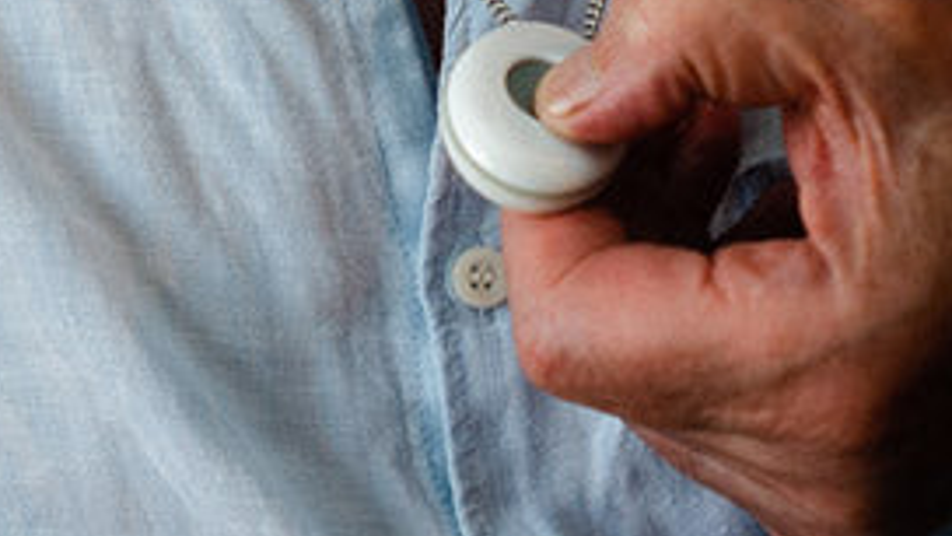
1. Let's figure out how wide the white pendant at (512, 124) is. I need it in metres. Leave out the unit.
0.034
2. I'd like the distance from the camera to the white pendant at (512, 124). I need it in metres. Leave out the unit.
0.463
